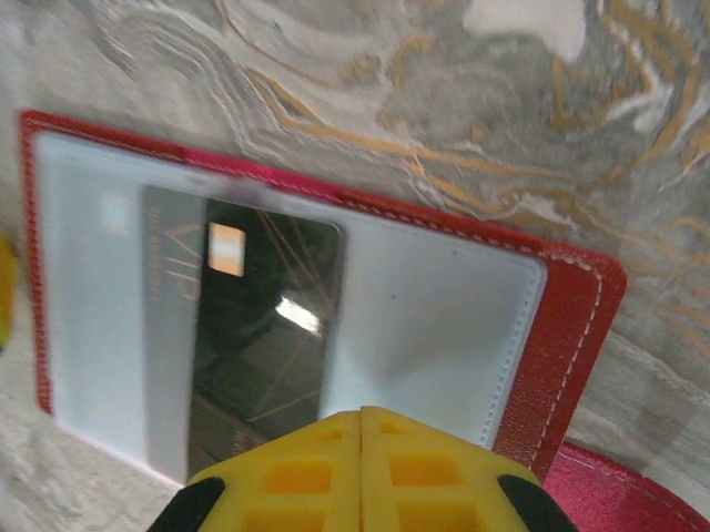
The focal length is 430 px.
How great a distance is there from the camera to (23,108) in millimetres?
130

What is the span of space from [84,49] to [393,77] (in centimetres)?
8.8

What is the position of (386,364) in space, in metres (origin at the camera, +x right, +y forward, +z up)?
(0.007, 0.101, -0.023)

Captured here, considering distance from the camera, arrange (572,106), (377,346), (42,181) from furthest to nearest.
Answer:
(42,181), (377,346), (572,106)

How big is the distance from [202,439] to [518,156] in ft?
0.39

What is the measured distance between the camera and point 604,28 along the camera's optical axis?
72mm

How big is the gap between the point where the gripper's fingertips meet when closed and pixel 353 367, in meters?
0.02

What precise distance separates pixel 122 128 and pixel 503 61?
99 mm

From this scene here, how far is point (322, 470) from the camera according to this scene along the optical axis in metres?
0.07

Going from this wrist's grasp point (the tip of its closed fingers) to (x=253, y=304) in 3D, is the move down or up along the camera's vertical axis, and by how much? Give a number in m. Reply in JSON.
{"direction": "up", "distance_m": 0.026}

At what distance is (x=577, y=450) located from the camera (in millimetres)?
90

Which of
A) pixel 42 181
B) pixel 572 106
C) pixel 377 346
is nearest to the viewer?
pixel 572 106

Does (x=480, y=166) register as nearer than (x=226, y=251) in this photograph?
Yes

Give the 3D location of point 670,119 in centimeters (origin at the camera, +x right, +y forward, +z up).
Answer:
(5.2, 7.2, 2.5)

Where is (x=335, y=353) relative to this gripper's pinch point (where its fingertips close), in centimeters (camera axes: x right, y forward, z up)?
(-0.6, 1.2, 1.4)

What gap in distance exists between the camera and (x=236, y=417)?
0.12 meters

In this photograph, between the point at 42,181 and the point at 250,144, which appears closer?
the point at 250,144

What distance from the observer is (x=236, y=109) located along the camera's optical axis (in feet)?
0.34

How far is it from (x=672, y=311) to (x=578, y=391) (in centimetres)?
2.3

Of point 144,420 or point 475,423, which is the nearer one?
point 475,423

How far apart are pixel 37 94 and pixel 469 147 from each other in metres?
0.13

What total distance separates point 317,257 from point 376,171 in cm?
2.4

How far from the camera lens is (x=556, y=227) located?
8.2cm

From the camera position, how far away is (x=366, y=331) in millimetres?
101

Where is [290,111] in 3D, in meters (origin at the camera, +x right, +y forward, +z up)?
(-0.015, 0.098, 0.035)

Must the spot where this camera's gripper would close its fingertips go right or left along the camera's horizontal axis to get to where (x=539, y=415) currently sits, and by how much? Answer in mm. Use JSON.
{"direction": "right", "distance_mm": 37}

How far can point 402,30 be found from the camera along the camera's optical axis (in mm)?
85
